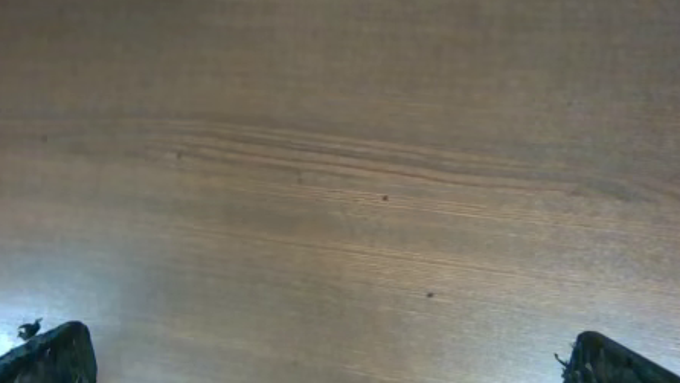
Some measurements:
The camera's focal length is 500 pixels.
[INFO] Distance (the surface at (668,133), the surface at (630,41)): 3.3 inches.
[INFO] the surface at (679,218) distance from lens: 16.0 inches.
[INFO] viewer distance to the surface at (668,133): 16.2 inches.
[INFO] depth of the surface at (484,199): 17.1 inches.
[INFO] the surface at (127,128) distance from viewpoint: 19.7 inches.
[INFO] the surface at (378,40) range from camera: 18.1 inches.
[INFO] Euclidean distance the surface at (679,218) to the surface at (378,40): 11.7 inches.
[INFO] the surface at (630,41) range from camera: 16.6 inches.
